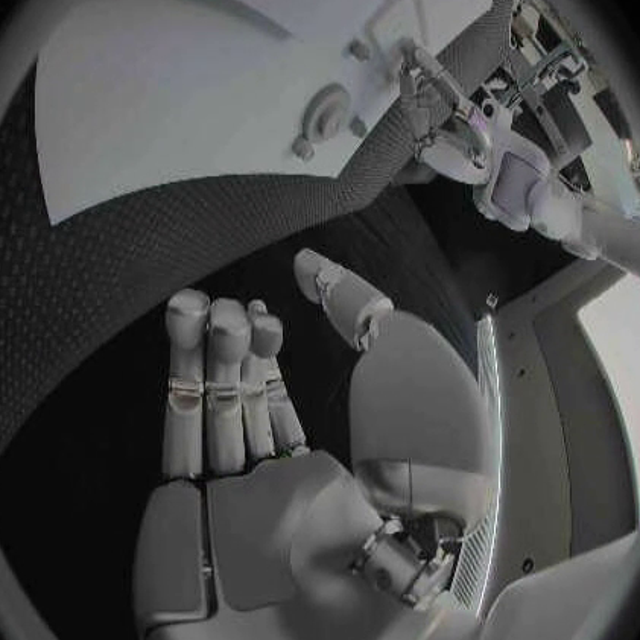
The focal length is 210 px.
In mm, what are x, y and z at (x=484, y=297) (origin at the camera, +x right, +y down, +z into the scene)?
(2607, -326, 2662)

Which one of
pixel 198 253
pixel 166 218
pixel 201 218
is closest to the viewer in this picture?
pixel 166 218

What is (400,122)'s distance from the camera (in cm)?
32.6

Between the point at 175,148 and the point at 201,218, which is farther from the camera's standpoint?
the point at 201,218

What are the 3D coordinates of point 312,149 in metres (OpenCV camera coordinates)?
(-0.007, -0.153, 0.201)

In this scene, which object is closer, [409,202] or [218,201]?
[218,201]

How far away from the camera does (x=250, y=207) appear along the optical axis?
238 mm

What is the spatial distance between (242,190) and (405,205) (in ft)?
7.507

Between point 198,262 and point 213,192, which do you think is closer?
point 213,192

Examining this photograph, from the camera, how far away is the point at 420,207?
227.2cm

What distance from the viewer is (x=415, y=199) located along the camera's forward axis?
7.331 feet

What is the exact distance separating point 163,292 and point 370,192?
615 millimetres

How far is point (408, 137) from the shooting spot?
1.376 feet

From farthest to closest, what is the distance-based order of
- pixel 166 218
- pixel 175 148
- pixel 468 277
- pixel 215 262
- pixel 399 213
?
1. pixel 468 277
2. pixel 399 213
3. pixel 215 262
4. pixel 166 218
5. pixel 175 148

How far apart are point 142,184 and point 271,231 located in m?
0.246

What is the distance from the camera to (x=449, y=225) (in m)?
2.334

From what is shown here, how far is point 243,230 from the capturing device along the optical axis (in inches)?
10.47

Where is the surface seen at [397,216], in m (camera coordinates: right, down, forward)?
(0.766, -0.821, 1.862)

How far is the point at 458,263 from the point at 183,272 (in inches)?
127.92

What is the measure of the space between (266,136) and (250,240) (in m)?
0.160

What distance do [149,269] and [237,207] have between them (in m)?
0.115

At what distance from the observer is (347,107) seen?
0.594ft

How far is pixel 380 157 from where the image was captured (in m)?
0.417
